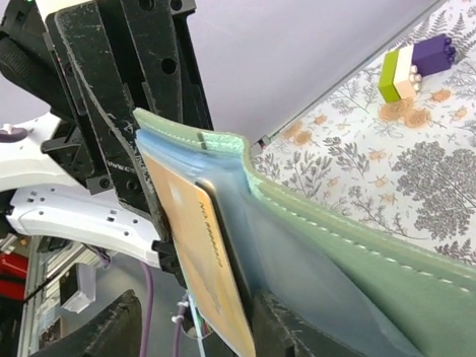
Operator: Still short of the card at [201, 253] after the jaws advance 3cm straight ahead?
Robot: no
